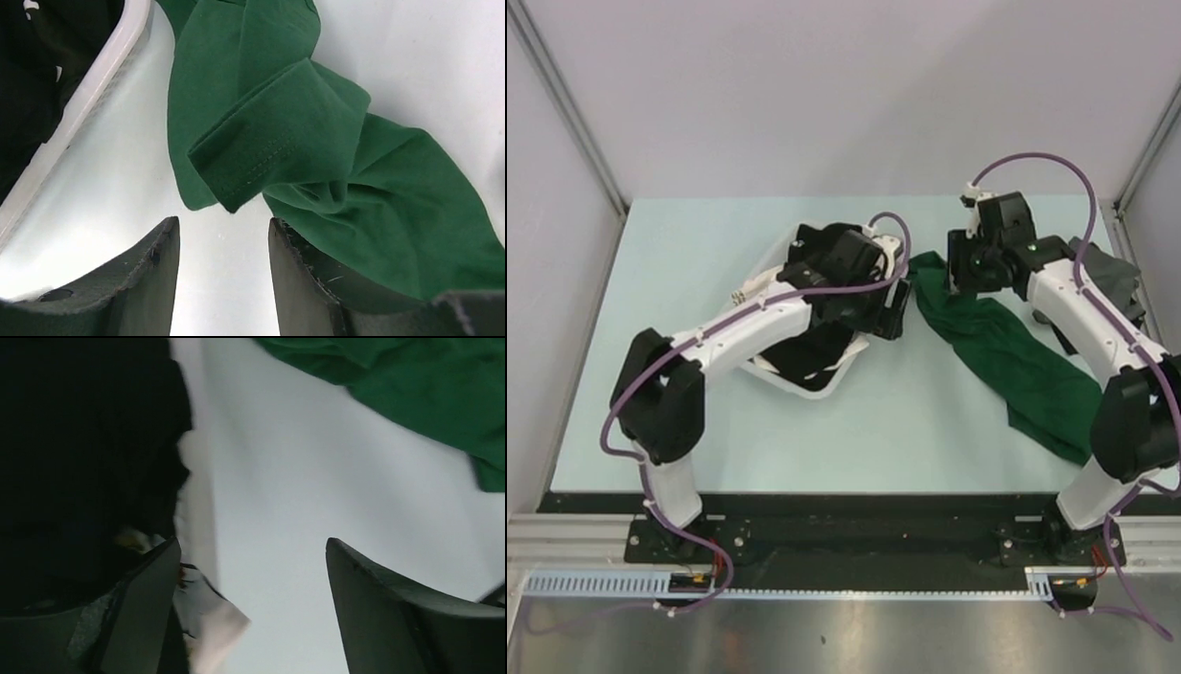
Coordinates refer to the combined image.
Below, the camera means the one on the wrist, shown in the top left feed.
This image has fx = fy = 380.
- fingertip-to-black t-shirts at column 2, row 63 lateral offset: Left 12 cm.
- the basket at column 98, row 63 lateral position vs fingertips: Left 7 cm.
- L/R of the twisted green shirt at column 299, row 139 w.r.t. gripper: Right.
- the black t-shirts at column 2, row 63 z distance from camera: 20 cm.
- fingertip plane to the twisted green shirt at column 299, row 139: 2 cm.
